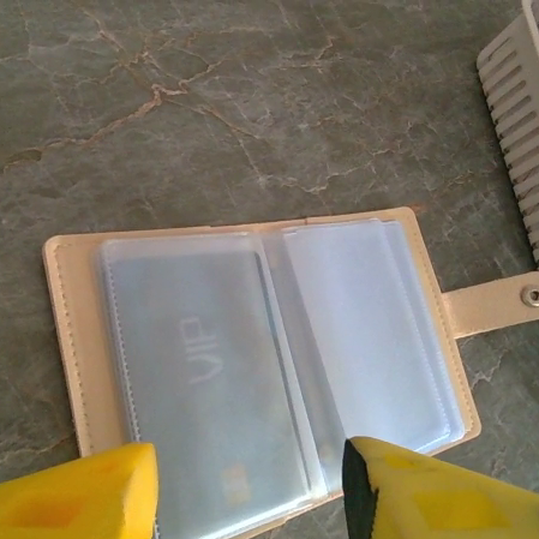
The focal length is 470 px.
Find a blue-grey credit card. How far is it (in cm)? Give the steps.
Position in the image: (191, 318)
Edges: (177, 254), (234, 526)
Span in the image = √((234 - 177)² + (526 - 254)²) = 278 px
Actual span ≈ 8.6 cm
Distance = focal length × actual span / span in the image = 470 × 8.6 / 278 = 14.5 cm
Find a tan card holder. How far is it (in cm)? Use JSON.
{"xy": [495, 305], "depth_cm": 21.5}
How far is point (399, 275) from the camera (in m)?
0.201
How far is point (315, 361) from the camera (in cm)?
17.2
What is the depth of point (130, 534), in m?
0.079
